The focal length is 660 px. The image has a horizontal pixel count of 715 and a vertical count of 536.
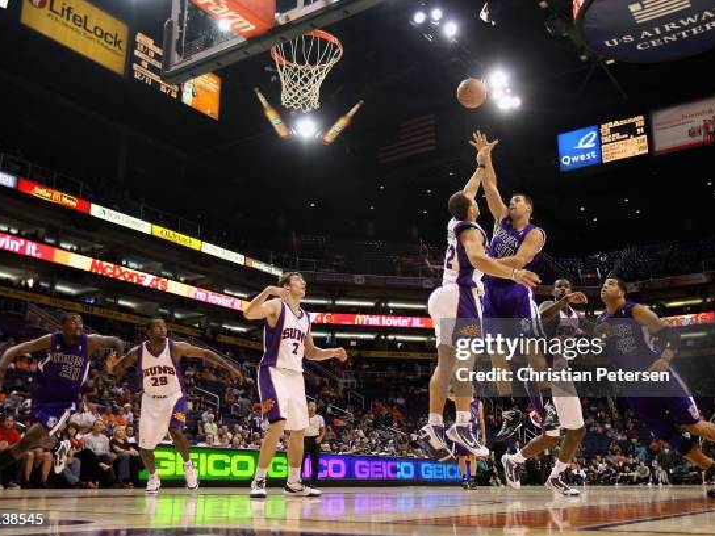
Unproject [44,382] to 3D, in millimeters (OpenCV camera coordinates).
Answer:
(-3111, 1142, 6648)

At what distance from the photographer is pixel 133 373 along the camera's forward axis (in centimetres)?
2091

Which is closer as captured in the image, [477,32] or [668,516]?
[668,516]

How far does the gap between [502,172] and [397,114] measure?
17.8ft

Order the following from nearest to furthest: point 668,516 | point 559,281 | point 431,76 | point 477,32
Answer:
1. point 668,516
2. point 559,281
3. point 477,32
4. point 431,76

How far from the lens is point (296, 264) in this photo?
3346 cm

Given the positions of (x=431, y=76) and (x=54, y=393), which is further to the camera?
(x=431, y=76)

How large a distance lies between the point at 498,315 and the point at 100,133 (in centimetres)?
2761

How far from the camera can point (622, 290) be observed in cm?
644

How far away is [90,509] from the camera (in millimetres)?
4183

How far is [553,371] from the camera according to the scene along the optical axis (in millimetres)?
6007

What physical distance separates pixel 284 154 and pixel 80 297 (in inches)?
448

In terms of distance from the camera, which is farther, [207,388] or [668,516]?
[207,388]

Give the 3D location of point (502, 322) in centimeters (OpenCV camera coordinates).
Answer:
(121, 45, 551)

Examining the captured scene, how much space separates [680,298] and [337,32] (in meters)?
20.4

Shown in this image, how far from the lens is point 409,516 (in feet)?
11.8

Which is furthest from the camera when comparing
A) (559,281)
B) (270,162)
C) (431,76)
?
(270,162)

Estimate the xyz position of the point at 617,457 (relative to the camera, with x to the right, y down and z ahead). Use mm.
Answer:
(7971, 5831, 20282)

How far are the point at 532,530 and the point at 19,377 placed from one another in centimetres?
1634

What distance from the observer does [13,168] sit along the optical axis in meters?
23.9

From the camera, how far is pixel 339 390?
94.6 feet

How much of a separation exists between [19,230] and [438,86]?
58.7 feet

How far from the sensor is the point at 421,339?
36.4 m
